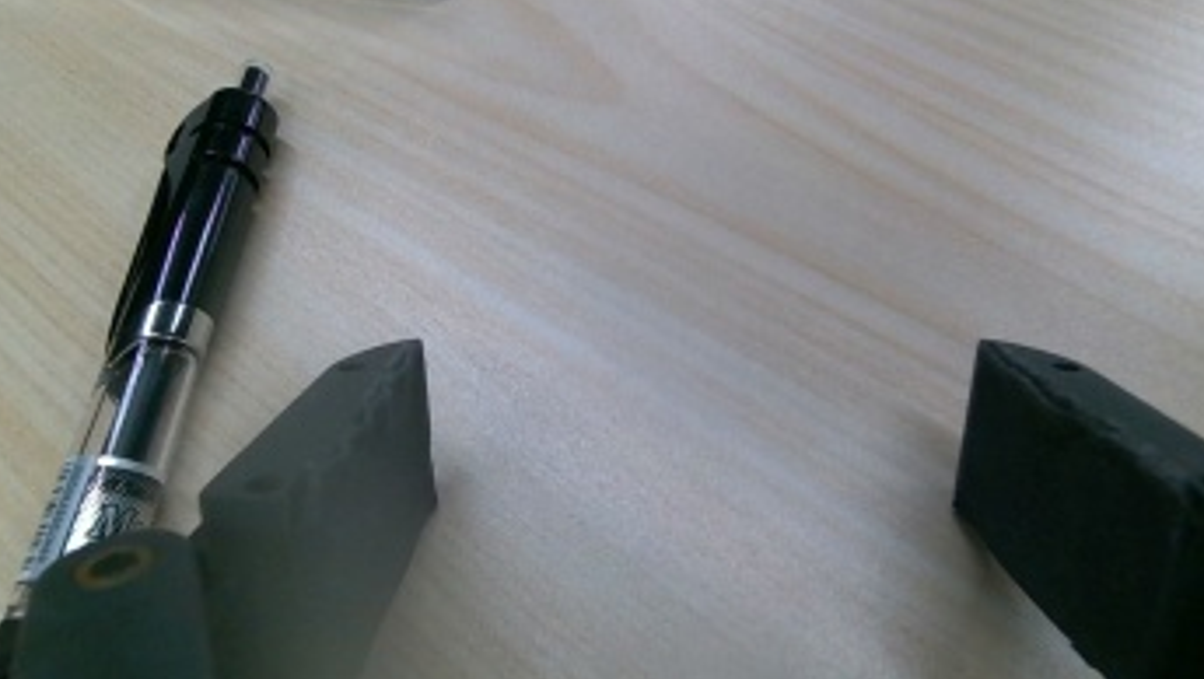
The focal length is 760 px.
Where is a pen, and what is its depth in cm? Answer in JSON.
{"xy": [106, 491], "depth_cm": 9.7}
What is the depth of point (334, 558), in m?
0.068
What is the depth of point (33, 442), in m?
0.108
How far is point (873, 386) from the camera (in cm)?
11.3
